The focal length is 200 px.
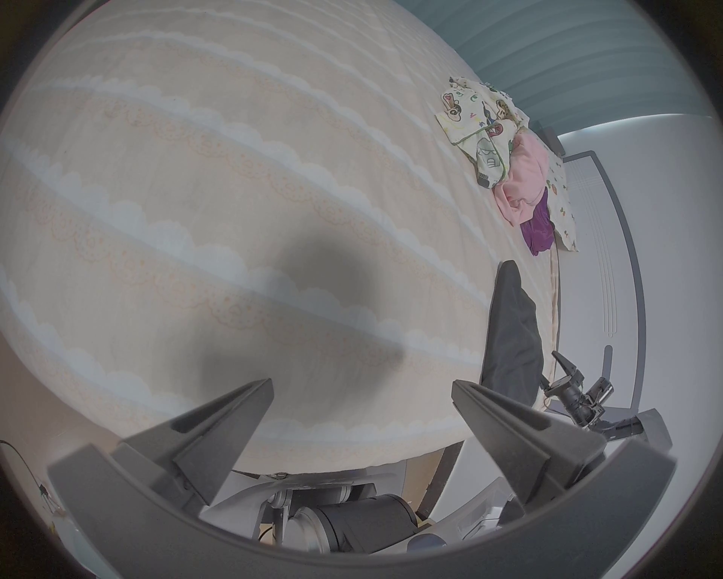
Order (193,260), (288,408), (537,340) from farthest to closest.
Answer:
(537,340)
(288,408)
(193,260)

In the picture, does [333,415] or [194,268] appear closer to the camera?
[194,268]

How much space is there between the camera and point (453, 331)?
184mm

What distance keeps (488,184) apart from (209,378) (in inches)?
15.41

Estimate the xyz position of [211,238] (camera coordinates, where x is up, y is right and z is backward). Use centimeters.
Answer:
(2.6, -7.5, -8.1)

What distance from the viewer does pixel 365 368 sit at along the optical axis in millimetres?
125

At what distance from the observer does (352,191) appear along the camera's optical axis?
0.129 m

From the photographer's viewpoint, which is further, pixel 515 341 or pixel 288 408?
pixel 515 341

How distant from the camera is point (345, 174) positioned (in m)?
0.126

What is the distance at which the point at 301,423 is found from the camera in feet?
0.327

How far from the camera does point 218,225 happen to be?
0.083 metres

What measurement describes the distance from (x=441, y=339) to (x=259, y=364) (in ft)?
0.499

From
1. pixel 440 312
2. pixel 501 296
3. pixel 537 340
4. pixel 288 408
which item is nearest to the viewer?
pixel 288 408

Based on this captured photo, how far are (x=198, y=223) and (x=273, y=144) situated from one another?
6.7cm

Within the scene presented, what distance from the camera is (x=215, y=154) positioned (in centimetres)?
8.1

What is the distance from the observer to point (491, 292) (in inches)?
9.56

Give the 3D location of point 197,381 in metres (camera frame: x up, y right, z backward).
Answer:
(-0.044, -0.080, -0.072)

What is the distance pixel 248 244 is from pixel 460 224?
21.2 centimetres

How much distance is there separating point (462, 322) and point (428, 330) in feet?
0.200

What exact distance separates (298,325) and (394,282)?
0.076 m

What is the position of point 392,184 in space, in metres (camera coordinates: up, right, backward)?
(0.088, 0.026, -0.150)

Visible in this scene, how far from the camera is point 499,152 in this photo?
225 millimetres
